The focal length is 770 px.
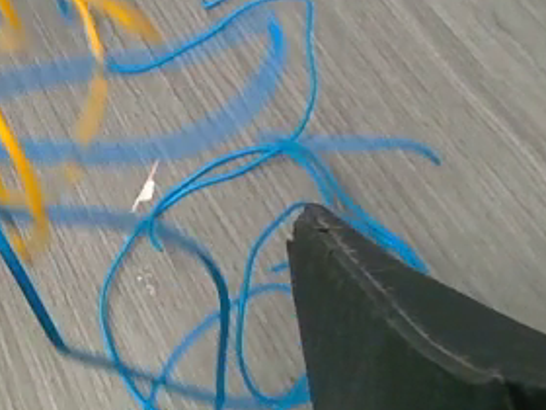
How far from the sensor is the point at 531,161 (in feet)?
0.903

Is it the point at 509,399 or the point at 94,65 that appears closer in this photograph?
the point at 509,399

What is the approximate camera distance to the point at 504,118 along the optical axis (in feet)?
0.923

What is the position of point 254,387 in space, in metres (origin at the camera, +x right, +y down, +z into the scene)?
(-0.007, 0.063, 0.275)

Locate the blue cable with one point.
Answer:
(252,164)

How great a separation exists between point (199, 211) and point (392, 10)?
0.109m

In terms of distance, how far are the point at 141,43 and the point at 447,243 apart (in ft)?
0.495

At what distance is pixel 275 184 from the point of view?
29.4 cm

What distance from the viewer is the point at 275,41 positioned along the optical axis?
31.0 cm

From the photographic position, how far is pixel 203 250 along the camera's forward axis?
0.293m

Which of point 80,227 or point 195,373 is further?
point 80,227

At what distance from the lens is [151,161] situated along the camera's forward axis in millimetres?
308

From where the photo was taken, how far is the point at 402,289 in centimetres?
10.3

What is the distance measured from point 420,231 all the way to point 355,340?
0.562ft

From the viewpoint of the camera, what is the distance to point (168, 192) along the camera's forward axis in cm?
30.3

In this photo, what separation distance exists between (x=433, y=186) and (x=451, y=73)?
1.72 inches

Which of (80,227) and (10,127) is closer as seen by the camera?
(80,227)

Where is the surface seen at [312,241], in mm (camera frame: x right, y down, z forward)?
(6, 6, 136)
